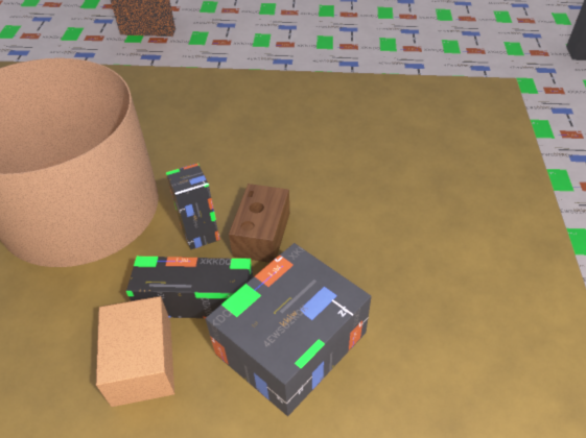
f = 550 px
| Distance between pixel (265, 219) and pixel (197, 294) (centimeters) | 15 |
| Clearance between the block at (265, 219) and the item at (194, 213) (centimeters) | 3 |
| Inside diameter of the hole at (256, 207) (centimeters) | 2 |
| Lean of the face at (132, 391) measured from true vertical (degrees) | 0 |
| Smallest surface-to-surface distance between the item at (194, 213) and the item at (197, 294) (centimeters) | 6 |
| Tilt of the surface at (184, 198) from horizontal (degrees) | 90 |
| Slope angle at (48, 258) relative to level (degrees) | 88 |
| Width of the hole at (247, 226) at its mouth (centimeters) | 2 |
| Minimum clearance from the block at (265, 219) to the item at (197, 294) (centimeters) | 4 |
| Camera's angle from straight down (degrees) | 42 |
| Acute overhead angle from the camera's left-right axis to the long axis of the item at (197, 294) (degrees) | 3 |
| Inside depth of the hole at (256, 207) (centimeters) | 2 |
